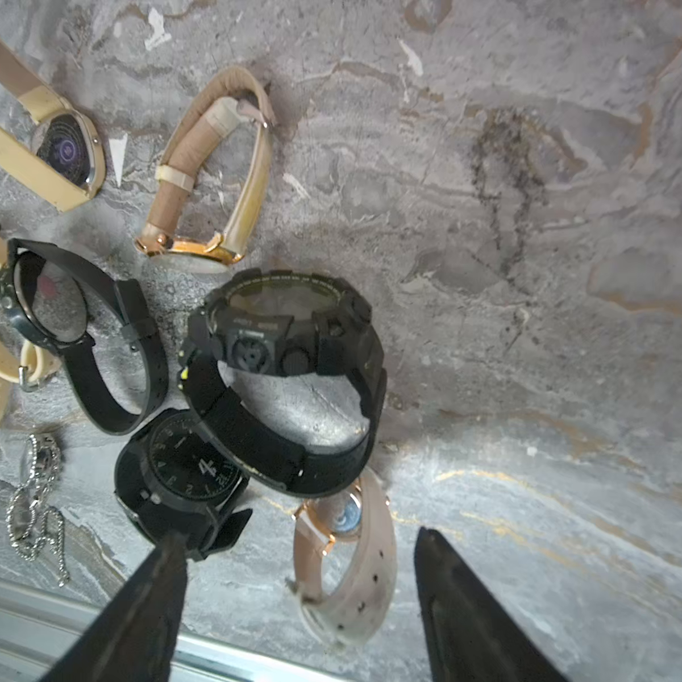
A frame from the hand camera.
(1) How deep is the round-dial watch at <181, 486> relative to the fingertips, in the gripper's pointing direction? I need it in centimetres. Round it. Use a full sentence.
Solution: Along the tool axis, the round-dial watch at <181, 486> sits beyond the tool tip by 4 cm.
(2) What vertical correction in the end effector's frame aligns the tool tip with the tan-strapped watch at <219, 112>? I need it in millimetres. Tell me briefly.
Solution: It's 94 mm up.
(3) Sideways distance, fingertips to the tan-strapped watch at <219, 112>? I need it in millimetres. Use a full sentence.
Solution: Taken left-right from the claw, the tan-strapped watch at <219, 112> is located 34 mm to the left.
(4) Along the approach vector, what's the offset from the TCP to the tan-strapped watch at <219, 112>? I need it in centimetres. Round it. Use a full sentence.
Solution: Along the tool axis, the tan-strapped watch at <219, 112> sits beyond the tool tip by 10 cm.
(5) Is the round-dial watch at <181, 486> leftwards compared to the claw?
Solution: Yes
